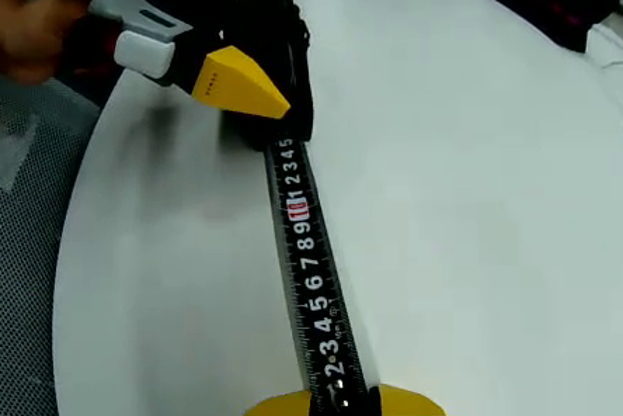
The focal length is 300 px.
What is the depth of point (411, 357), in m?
0.128
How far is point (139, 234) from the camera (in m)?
0.156
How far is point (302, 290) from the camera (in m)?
0.123
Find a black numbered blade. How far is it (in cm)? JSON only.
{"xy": [323, 336], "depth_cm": 11.5}
